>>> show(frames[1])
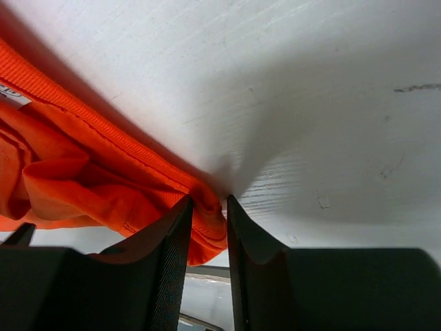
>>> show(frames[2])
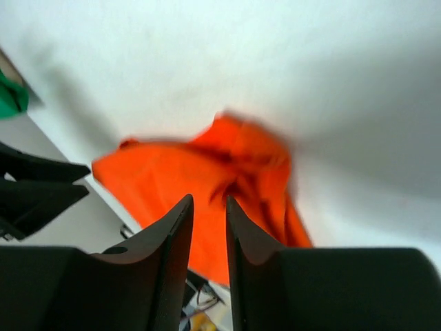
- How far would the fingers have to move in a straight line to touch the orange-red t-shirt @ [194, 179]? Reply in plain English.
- 5.5 centimeters from the fingertips.
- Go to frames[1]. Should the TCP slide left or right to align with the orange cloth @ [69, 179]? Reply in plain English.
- From what I can see, left.
